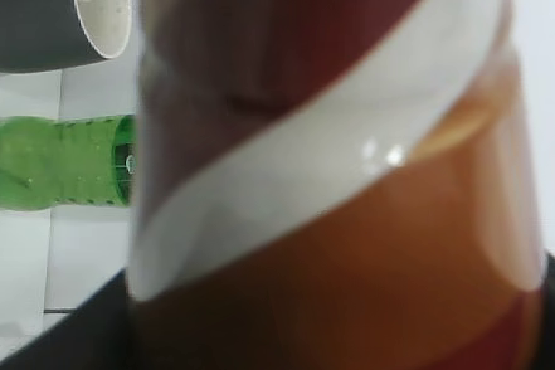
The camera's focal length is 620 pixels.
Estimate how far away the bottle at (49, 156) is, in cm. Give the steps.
Actual size ≈ 5.5 cm
Edges: (49, 120), (49, 207)
Size in pixels = 207 - 120 = 87 px
Distance from the camera = focal length * actual size / size in pixels = 620 * 5.5 / 87 = 39.2 cm
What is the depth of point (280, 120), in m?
0.068
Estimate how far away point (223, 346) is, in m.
0.071
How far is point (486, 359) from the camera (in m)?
0.078
